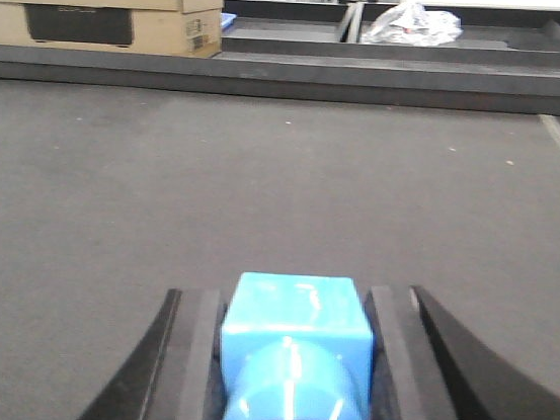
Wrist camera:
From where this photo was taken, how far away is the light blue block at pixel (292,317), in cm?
11
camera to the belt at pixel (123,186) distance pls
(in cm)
78
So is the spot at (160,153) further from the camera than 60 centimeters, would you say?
Yep
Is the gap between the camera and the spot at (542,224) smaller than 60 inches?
Yep
